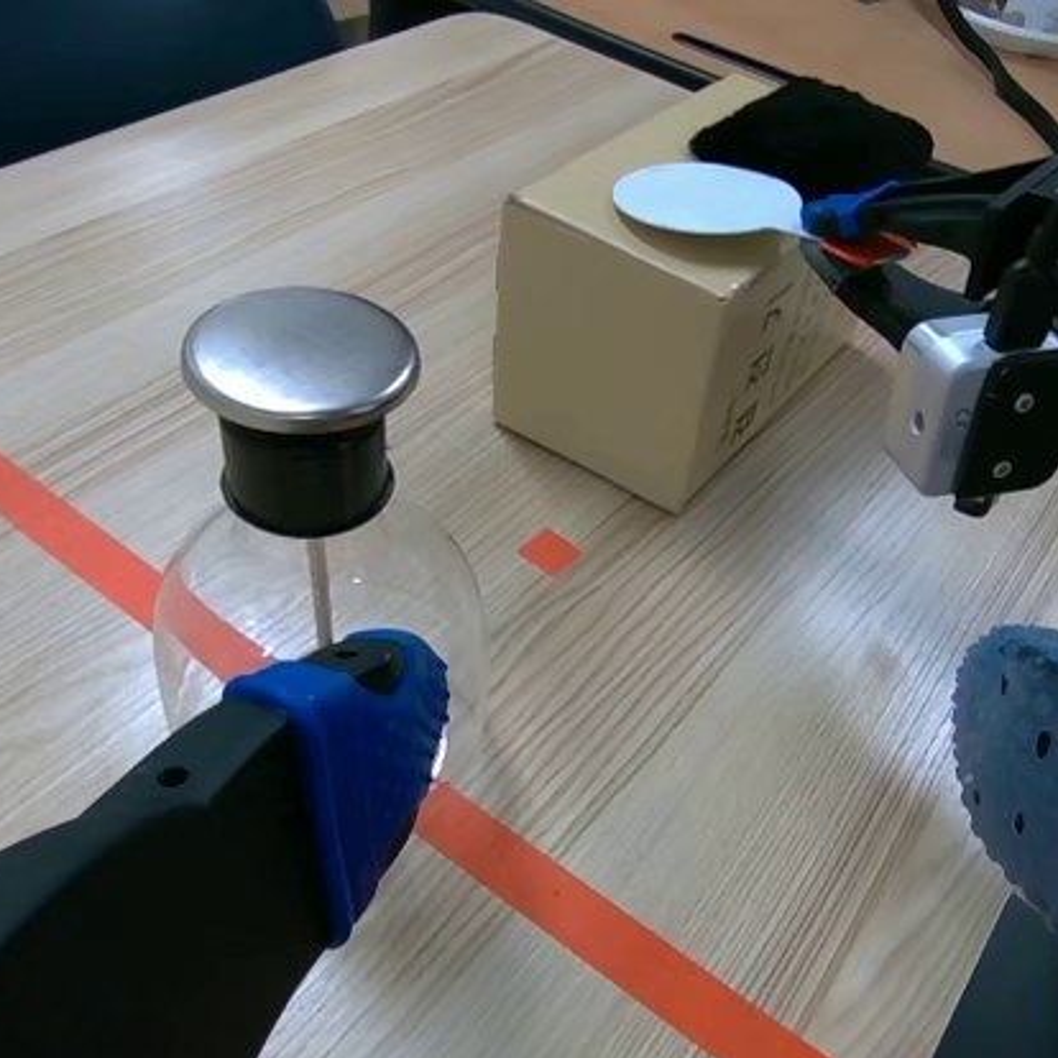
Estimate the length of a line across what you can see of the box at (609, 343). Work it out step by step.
Actual span: about 13.8 cm
Edges: (497, 405), (796, 242)
Span in the image = sqrt((796 - 497)^2 + (405 - 242)^2) = 341 px
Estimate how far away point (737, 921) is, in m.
0.31
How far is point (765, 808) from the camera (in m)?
0.33
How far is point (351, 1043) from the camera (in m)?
0.27
